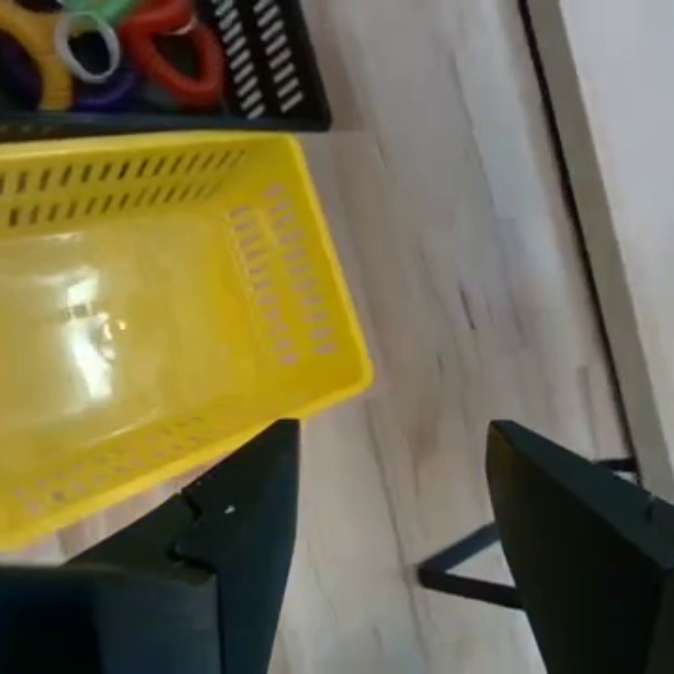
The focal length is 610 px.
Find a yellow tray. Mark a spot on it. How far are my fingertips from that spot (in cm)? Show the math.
Where the fingertips would meet: at (396, 442), depth ≈ 10.9 cm
Yellow tray: at (105, 270), depth ≈ 25.1 cm
Forward = object depth - fingertip depth = 25.1 - 10.9 = 14.2 cm
Right of the fingertips ≈ -10.7 cm
Down from the fingertips ≈ -4.7 cm
Total distance = √(forward² + right² + down²) = √(14.2² + (-10.7)² + (-4.7)²) = 18.4 cm
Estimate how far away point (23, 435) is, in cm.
22.3
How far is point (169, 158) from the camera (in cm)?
22.6
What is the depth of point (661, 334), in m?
0.223
